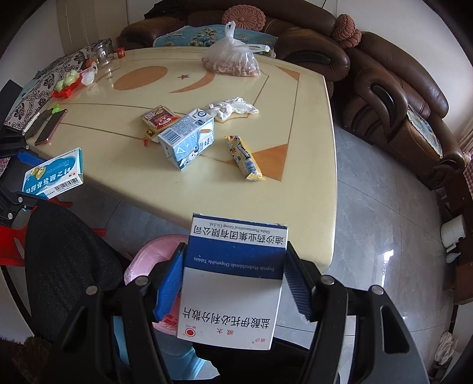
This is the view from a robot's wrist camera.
The yellow snack wrapper near (x=245, y=157) is roughly 3.0 centimeters across.
Measured from the camera, the closer of the cream table near (x=189, y=88) and the cigarette pack near (x=160, y=118) is the cigarette pack.
Checking the yellow snack wrapper near (x=245, y=157) against the crumpled tissue near (x=232, y=108), the one with less depth is the yellow snack wrapper.
For the navy-and-white medicine box near (x=233, y=283) versus the milk carton near (x=187, y=141), closer to the camera is the navy-and-white medicine box.
